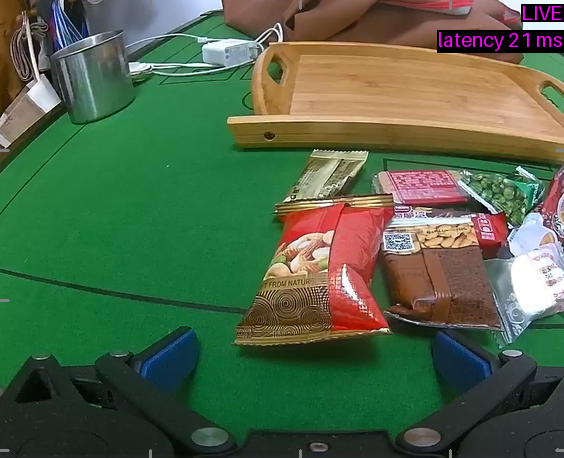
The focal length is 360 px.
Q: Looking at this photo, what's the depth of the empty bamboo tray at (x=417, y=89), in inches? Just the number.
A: 14
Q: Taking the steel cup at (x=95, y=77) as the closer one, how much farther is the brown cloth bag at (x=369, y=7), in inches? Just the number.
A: 2
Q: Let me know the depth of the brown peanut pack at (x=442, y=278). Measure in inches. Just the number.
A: 6
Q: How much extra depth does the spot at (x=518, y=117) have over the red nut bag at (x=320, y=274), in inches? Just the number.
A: 7
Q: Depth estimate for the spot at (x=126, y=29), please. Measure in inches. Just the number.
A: 36
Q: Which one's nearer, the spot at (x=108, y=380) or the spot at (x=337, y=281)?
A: spot at (x=108, y=380)
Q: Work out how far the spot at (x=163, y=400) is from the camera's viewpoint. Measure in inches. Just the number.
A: 3
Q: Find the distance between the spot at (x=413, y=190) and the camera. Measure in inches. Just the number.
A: 9
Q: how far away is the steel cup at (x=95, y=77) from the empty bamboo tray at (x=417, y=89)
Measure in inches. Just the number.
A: 14
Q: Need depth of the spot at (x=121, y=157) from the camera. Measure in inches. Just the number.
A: 12
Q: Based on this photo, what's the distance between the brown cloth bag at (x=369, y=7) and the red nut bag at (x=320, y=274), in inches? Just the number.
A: 16
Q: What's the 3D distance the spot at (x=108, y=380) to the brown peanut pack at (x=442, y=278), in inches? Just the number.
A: 6
